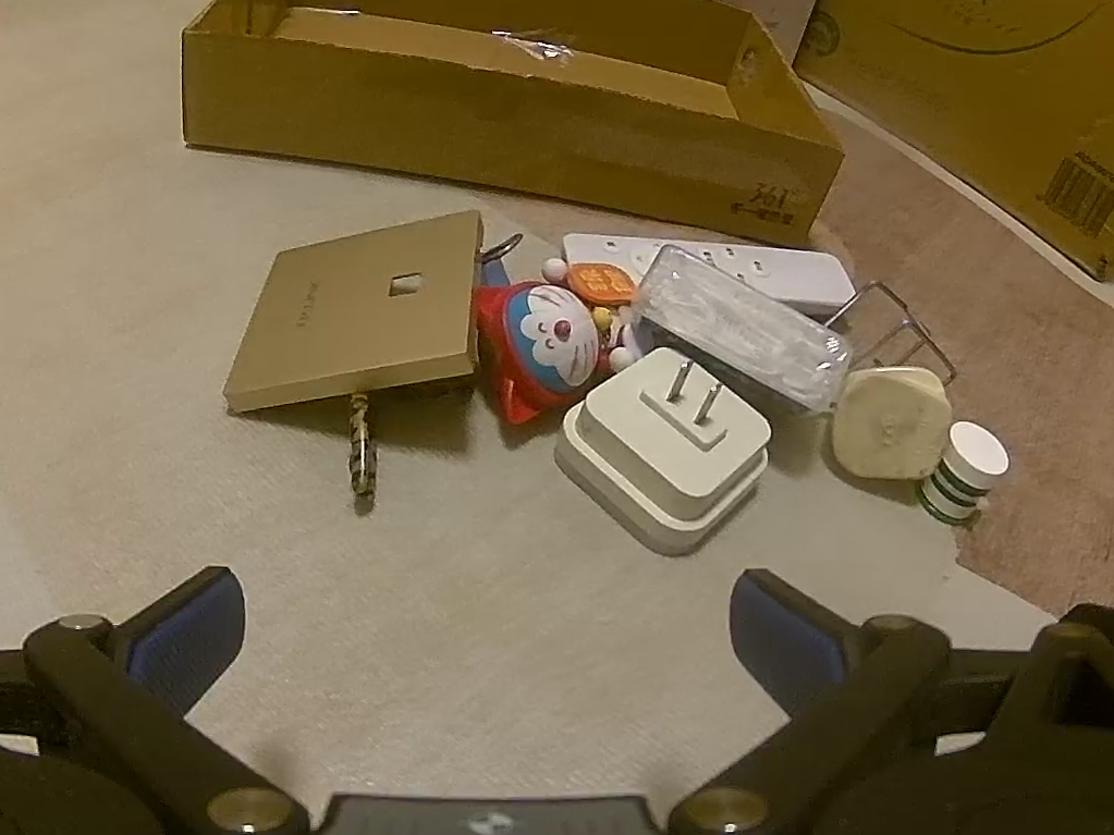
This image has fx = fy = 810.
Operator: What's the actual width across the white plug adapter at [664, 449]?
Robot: 6.4 cm
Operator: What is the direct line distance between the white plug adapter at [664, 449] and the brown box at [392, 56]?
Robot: 21.9 cm
